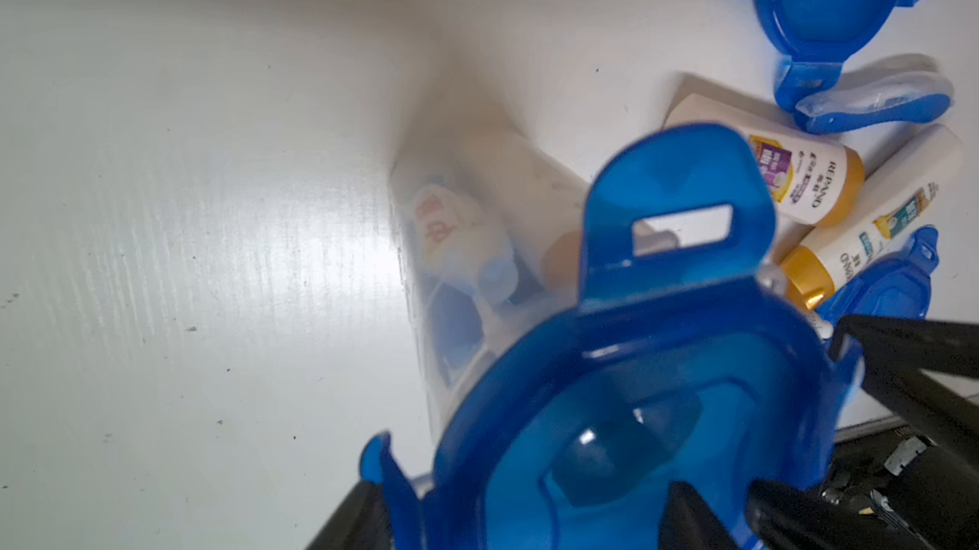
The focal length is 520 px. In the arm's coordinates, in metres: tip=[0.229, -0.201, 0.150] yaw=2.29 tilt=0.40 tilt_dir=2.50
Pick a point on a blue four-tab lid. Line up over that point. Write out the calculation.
Blue four-tab lid: pixel (635, 365)
Where the gripper would land: (525, 508)
Offset right in the picture ≈ 0.021 m
Offset up in the picture ≈ 0.024 m
Picture right, in the arm's axes = (cos(yaw), sin(yaw)) = (cos(2.29), sin(2.29)) = (-0.659, 0.752)
Picture up, in the arm's axes = (-sin(yaw), cos(yaw)) = (-0.752, -0.659)
Move = offset right × picture right + offset up × picture up = 0.021 × (-0.659, 0.752) + 0.024 × (-0.752, -0.659) = (-0.032, 0.000) m
Target = tip + move = (0.229, -0.201) + (-0.032, 0.000) = (0.197, -0.201) m
Length of the move = √((-0.032)² + 0.000²) = 0.032 m
Lined up already (within 0.02 m)? 0.032 ≥ 0.02, so no
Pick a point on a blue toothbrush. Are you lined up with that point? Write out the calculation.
Blue toothbrush: pixel (863, 112)
Where the gripper would land: (525, 508)
Offset right in the picture ≈ 0.230 m
Offset up in the picture ≈ 0.029 m
Picture right, in the arm's axes = (cos(yaw), sin(yaw)) = (cos(2.29), sin(2.29)) = (-0.659, 0.752)
Picture up, in the arm's axes = (-sin(yaw), cos(yaw)) = (-0.752, -0.659)
Move = offset right × picture right + offset up × picture up = 0.230 × (-0.659, 0.752) + 0.029 × (-0.752, -0.659) = (-0.173, 0.154) m
Target = tip + move = (0.229, -0.201) + (-0.173, 0.154) = (0.056, -0.047) m
Length of the move = √((-0.173)² + 0.154²) = 0.232 m
Lined up (within 0.02 m)? 0.232 ≥ 0.02, so no
